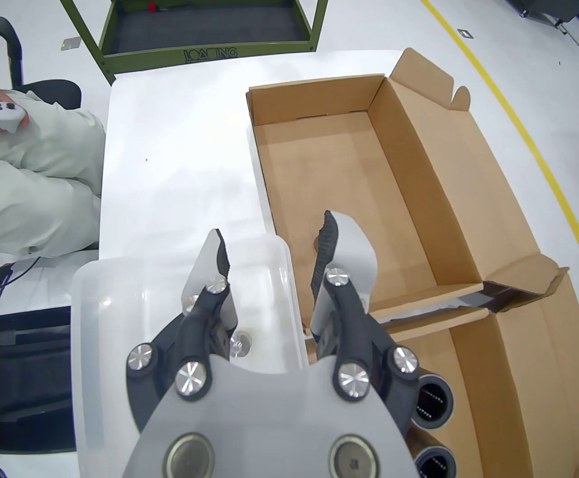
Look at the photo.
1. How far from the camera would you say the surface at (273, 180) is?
Roughly 13.0 inches from the viewpoint.
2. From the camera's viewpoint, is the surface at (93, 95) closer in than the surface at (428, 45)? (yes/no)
yes
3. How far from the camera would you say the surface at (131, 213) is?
About 12.1 inches.
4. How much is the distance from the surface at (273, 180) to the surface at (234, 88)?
Best guess: 7.9 inches.
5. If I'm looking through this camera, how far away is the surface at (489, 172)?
Somewhere near 14.7 inches.
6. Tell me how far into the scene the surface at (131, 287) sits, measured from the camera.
Looks like 10.8 inches.
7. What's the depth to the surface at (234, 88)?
The camera is 15.1 inches from the surface at (234, 88).
